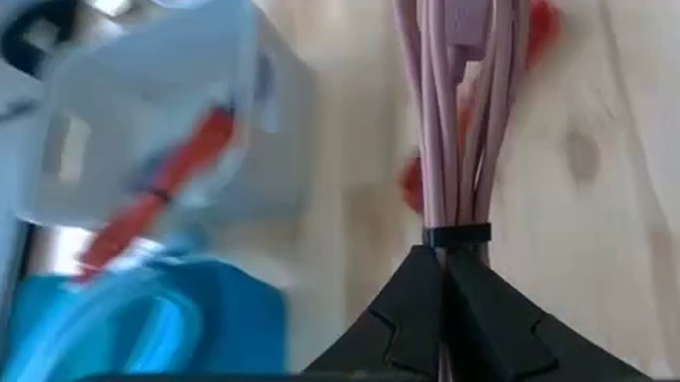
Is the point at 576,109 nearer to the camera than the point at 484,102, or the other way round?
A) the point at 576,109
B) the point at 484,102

B) the point at 484,102

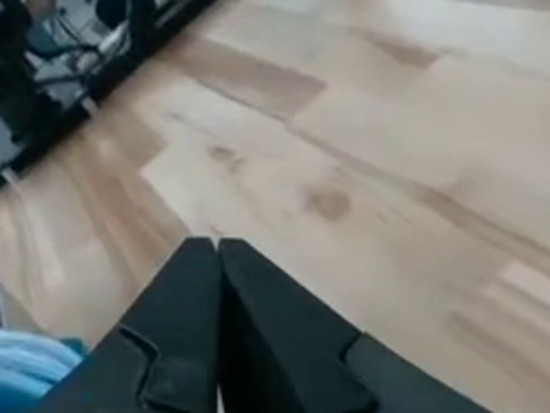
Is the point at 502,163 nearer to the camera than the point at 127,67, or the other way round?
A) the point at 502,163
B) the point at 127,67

A) the point at 502,163

